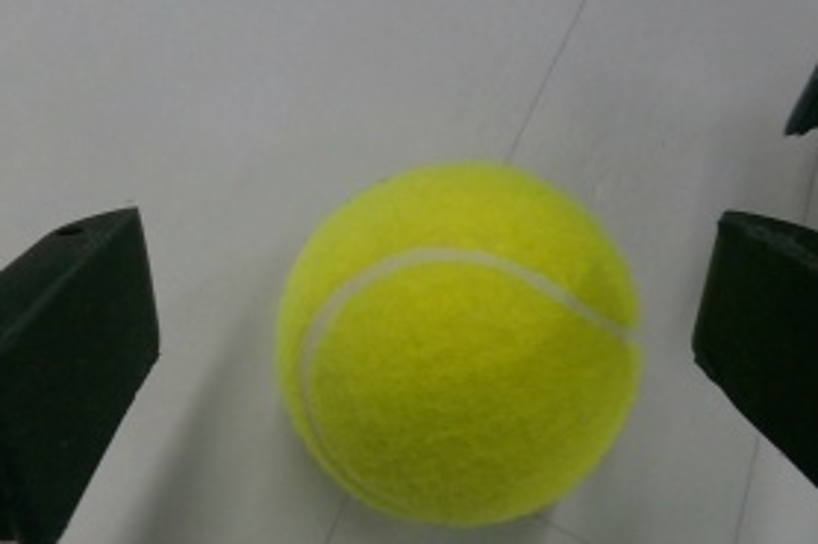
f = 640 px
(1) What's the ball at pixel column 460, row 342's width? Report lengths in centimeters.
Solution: About 5.8 cm.
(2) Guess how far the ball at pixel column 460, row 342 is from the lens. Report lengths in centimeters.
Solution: About 9.3 cm.
